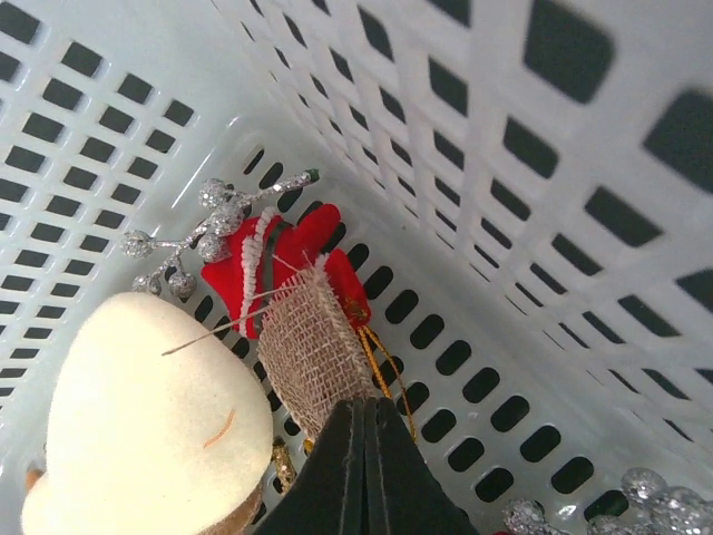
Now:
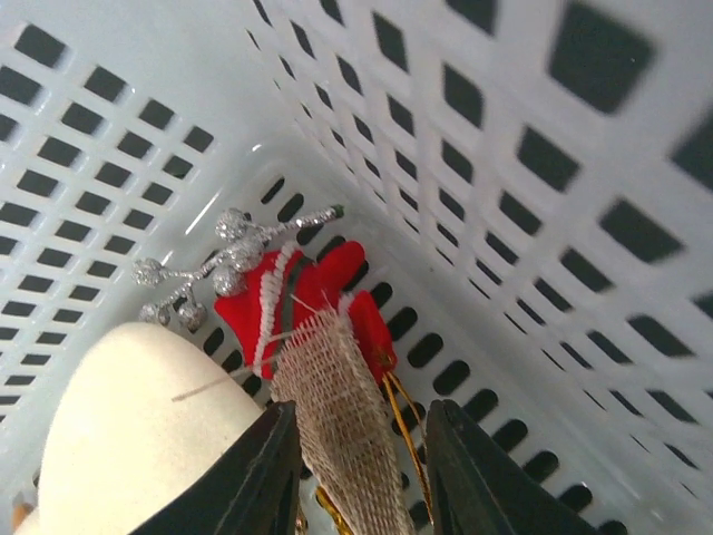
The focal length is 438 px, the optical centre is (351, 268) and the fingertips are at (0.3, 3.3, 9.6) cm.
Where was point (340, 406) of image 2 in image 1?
[322, 357]
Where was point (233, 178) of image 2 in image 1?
[215, 151]
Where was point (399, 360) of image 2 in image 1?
[375, 316]
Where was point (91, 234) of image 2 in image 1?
[81, 209]
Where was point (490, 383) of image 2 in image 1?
[464, 336]
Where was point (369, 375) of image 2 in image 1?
[348, 326]
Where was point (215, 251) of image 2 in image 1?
[201, 222]
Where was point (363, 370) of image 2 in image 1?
[342, 322]
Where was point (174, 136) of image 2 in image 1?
[154, 110]
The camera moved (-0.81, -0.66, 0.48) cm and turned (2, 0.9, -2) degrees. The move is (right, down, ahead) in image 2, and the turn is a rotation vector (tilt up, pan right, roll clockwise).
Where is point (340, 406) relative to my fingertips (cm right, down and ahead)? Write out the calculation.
In image 1: (322, 357)
Lens distortion: small
Without the rotation = (322, 357) rotated by (-2, -0.9, 2) degrees = (311, 372)
Shift in y = 372 − 406 = -34 px
Pixels from centre = 372 − 268 = 104 px
Depth = (focal length × move down − pixels from centre × move ahead) / shift = (438 × (-0.66) − 104 × 0.48) / (-34) = (-289.08 − 49.92) / (-34) = -339 / (-34) = 10.0 cm
Right of the camera = (x − centre x) × depth / focal length = (340 − 351) × 10.0 / 438 = -0.3 cm
Down from the camera = (y − centre y) × depth / focal length = (406 − 268) × 10.0 / 438 = 3.2 cm
From the fingertips = (right, down, depth) − fingertips = (-0.3, 3.2, 10.0) − (0.3, 3.3, 9.6) = (-0.6, -0.1, 0.4) cm
Is that point where the fingertips would close? yes
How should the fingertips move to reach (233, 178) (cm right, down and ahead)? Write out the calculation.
In image 1: (215, 151)
Lens distortion: small
Without the rotation = (215, 151) rotated by (-2, -0.9, 2) degrees = (213, 162)
Shift in x = 213 − 233 = -20 px
Pixels from centre = 213 − 351 = -138 px
Depth = (focal length × move right − pixels from centre × move ahead) / shift = (438 × (-0.81) − (-138) × 0.48) / (-20) = (-354.78 − (-66.24)) / (-20) = -288.54 / (-20) = 14.4 cm
Right of the camera = (x − centre x) × depth / focal length = (233 − 351) × 14.4 / 438 = -3.9 cm
Down from the camera = (y − centre y) × depth / focal length = (178 − 268) × 14.4 / 438 = -3.0 cm
From the fingertips = (right, down, depth) − fingertips = (-3.9, -3.0, 14.4) − (0.3, 3.3, 9.6) = (-4.2, -6.3, 4.8) cm
Is that point where the fingertips would close? no
